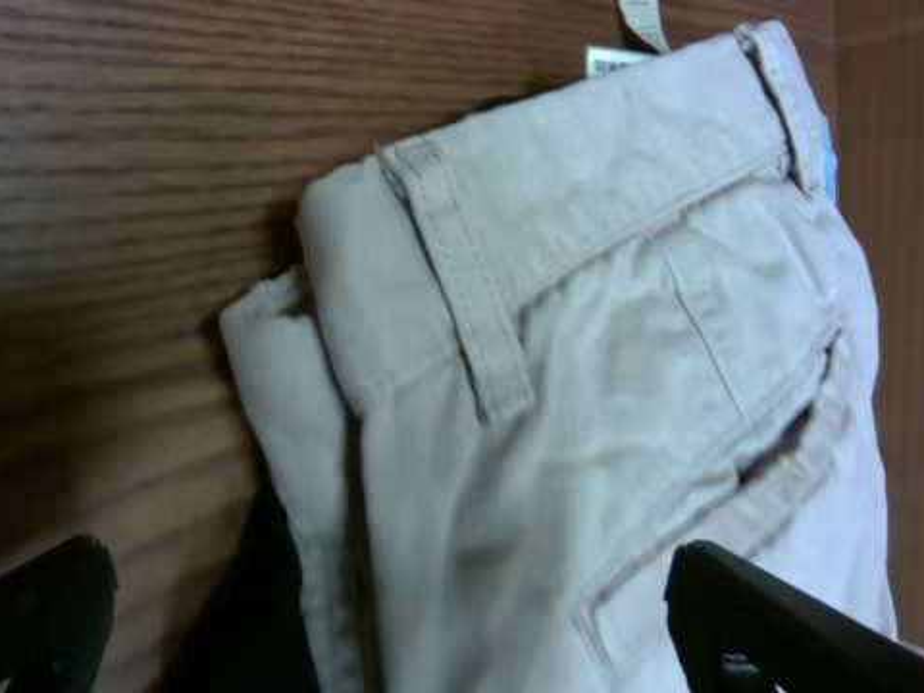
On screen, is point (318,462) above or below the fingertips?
above
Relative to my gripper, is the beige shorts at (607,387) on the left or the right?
right
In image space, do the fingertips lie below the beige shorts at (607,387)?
yes
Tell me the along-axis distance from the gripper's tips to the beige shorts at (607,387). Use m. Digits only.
0.054
